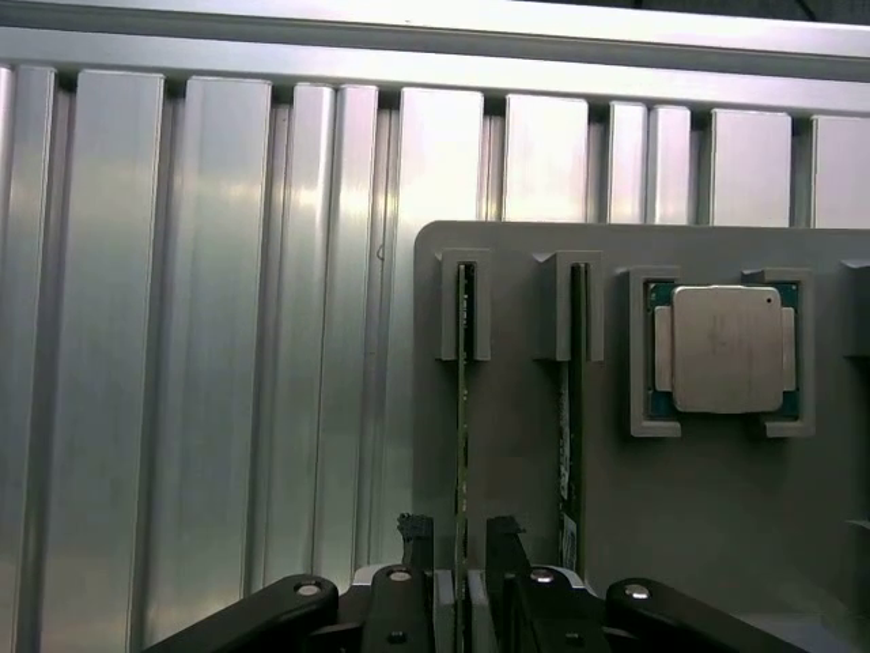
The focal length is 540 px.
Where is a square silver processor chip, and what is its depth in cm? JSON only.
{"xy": [726, 340], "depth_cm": 17.9}
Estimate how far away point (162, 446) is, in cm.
19.2
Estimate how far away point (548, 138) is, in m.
0.201
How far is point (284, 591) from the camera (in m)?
0.096
